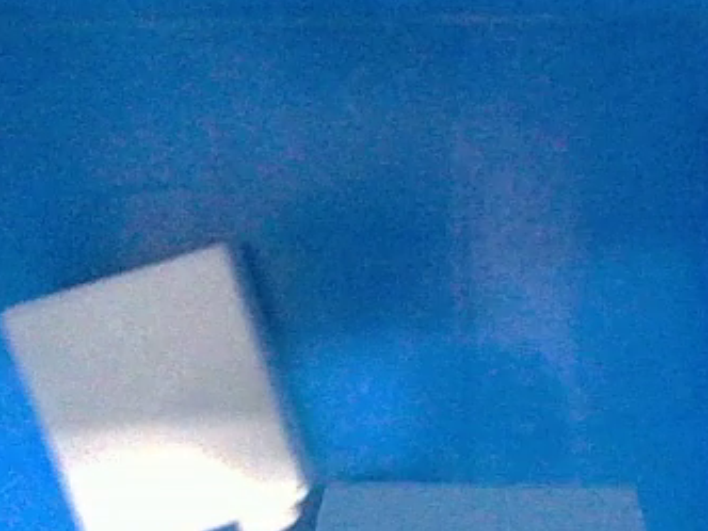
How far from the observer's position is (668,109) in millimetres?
129

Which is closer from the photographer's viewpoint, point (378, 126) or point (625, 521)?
point (625, 521)

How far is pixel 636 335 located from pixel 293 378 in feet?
0.18

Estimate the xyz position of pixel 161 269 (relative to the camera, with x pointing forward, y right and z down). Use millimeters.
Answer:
(120, -26, 1)

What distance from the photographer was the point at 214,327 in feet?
0.39

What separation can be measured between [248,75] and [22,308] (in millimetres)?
47

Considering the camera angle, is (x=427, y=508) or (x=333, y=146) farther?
(x=333, y=146)

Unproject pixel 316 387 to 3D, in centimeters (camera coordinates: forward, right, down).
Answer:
(13.4, -0.6, 1.9)

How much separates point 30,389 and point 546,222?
0.08m

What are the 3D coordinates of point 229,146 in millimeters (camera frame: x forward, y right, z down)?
(132, -19, -18)

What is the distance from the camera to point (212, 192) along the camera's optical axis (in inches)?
5.22

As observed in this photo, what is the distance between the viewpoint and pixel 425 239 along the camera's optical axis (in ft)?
0.43

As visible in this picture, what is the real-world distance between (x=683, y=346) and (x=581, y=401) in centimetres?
1.9

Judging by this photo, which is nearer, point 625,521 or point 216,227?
point 625,521

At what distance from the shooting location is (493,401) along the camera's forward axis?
0.13m

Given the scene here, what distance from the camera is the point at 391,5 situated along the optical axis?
126mm

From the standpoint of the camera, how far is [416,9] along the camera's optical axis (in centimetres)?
12.8

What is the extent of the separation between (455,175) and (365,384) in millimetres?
36

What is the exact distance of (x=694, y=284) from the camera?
0.429 feet

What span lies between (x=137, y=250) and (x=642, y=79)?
0.274 ft

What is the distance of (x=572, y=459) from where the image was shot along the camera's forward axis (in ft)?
0.44
